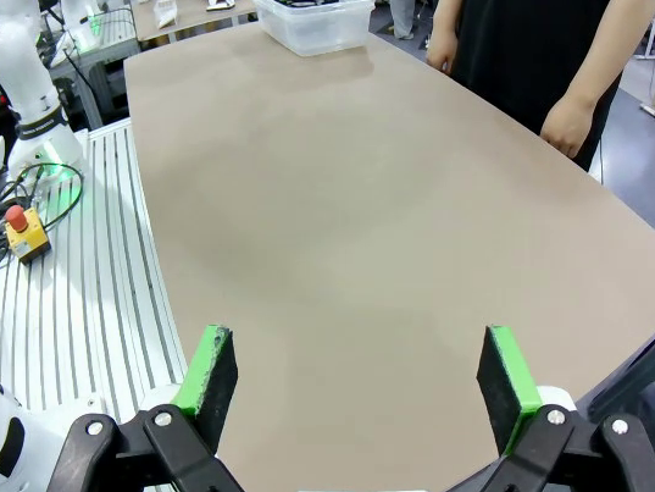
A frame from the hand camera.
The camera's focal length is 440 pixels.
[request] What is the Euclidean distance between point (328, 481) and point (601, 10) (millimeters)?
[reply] ~843 mm.
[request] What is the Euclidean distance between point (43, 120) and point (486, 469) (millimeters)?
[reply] ~1052 mm.
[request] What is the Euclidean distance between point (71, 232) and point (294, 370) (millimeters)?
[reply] ~635 mm.
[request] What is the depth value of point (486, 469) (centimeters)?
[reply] ~32.2 cm.
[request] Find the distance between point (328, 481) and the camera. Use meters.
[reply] ~0.317 m.
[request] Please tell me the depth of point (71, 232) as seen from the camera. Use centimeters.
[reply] ~78.0 cm.
